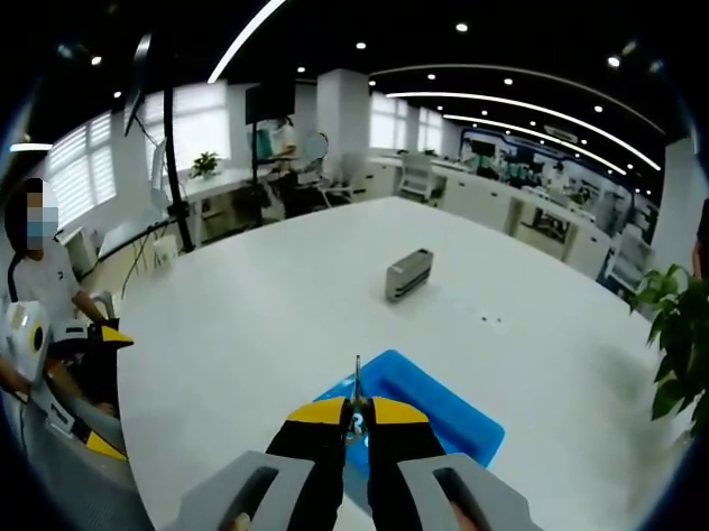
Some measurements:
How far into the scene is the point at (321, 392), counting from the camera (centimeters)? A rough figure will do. Roughly 26 centimeters from the viewpoint.
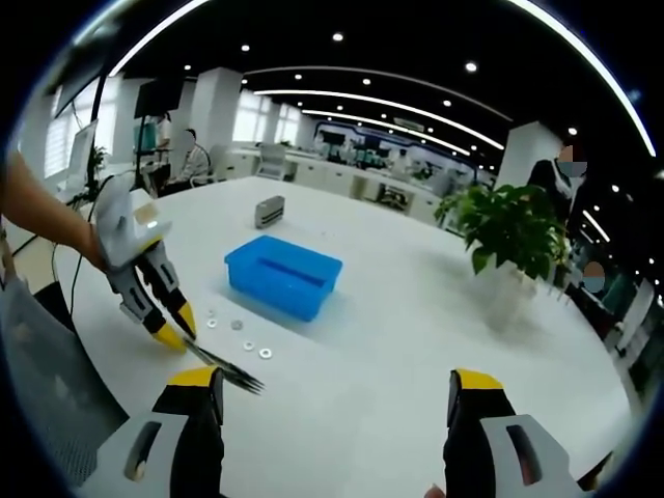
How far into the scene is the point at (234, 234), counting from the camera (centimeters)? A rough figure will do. Roughly 50 centimeters from the viewpoint.
